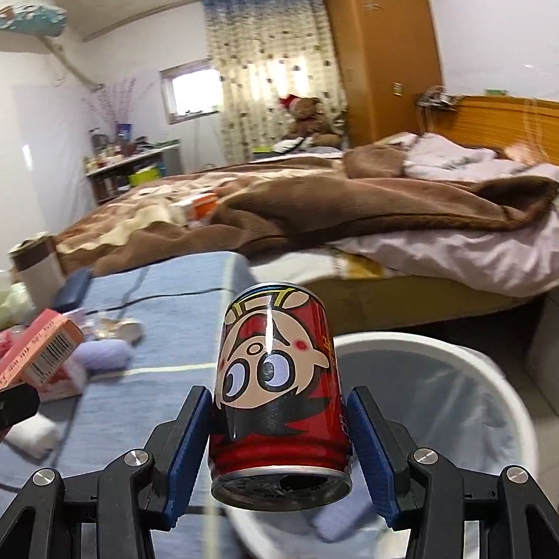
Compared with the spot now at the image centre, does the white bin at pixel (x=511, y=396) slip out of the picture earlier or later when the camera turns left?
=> earlier
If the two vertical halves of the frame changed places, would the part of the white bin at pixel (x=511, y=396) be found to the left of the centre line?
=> yes
